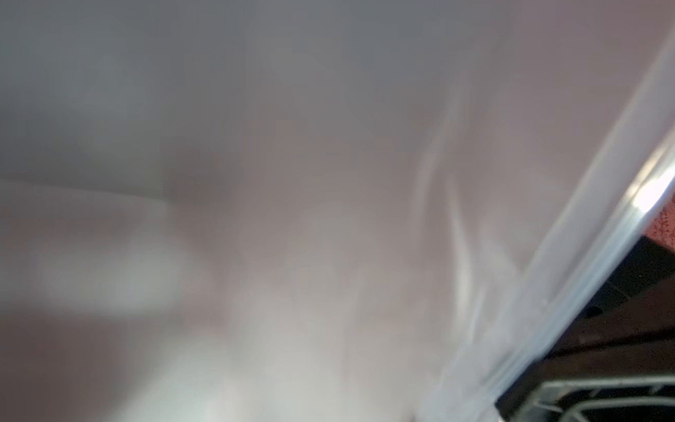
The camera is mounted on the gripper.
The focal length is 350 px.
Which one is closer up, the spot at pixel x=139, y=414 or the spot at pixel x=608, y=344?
spot at pixel x=608, y=344
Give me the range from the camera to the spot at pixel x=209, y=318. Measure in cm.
12.7
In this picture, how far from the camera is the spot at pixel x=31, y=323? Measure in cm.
8.9
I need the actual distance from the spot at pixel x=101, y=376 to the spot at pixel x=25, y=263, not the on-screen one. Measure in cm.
3.7
